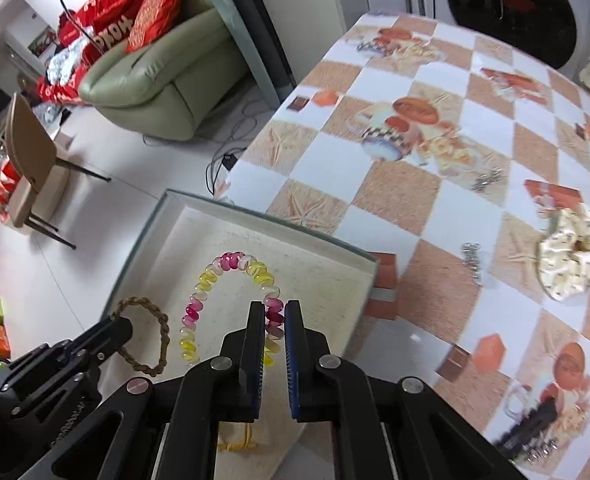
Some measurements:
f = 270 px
From where the picture was taken, point <124, 176> is about 1.239 m away.
Comparing point <119, 225> with point <370, 182>, the nearer to the camera is point <370, 182>.
The distance separating point <124, 176> and point <202, 131> is roughly 0.517 m.
The camera sees point <60, 297> at a depth of 1.098 m.
